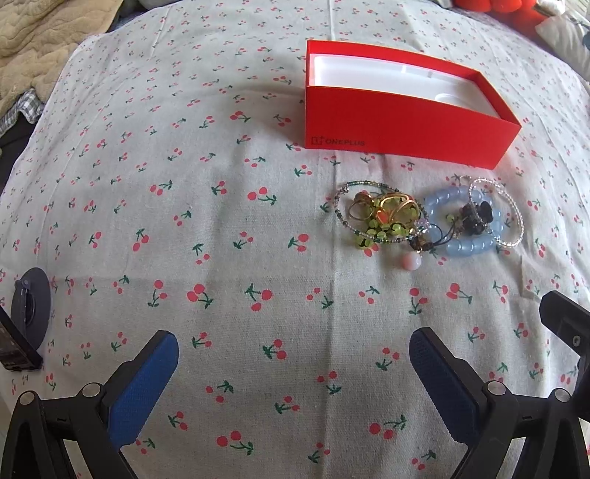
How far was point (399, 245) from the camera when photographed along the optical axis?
0.17m

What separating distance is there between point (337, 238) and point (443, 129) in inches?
4.88

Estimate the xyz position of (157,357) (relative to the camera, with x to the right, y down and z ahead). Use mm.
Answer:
(-52, 42, 87)

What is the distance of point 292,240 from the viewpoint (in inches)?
6.60

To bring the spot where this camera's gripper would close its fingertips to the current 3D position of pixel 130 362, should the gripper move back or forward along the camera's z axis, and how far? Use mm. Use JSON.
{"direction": "back", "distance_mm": 54}

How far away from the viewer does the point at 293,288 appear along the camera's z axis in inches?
5.96

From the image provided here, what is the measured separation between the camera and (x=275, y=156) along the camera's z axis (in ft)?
0.64

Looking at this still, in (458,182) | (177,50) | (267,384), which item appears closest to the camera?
(267,384)

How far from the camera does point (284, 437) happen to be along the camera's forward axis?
0.11 m

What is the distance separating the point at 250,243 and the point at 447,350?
4.94 inches

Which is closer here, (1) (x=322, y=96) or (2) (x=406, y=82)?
(1) (x=322, y=96)

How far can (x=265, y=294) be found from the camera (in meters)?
0.15

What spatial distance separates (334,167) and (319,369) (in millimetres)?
138

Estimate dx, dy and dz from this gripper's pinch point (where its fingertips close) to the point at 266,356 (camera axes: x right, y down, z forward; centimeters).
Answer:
(-1.5, 2.2, 0.2)

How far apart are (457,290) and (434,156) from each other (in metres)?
0.12

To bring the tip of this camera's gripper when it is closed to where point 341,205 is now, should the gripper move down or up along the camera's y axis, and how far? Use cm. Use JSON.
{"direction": "up", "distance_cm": 6.4}

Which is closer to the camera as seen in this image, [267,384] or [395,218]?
[267,384]

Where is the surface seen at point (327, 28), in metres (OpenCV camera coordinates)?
(0.048, -0.332, 0.308)

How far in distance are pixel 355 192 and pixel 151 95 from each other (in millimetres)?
267

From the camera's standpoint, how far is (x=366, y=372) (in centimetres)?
12.6

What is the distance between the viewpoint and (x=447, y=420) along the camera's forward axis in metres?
0.07

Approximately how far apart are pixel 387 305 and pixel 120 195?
0.709 ft

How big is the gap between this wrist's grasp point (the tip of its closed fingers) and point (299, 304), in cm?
1.6

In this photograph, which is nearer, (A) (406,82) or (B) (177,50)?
(A) (406,82)

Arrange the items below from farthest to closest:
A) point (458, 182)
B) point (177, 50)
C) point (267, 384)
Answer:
point (177, 50)
point (458, 182)
point (267, 384)

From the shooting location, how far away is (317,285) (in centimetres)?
15.2

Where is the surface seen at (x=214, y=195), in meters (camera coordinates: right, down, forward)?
(-0.057, -0.037, 0.183)
